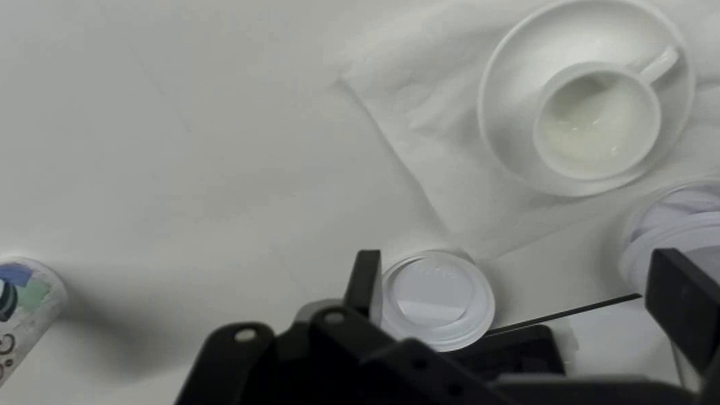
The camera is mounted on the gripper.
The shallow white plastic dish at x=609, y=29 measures 4.9 in across.
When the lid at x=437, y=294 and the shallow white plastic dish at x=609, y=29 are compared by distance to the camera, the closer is the shallow white plastic dish.
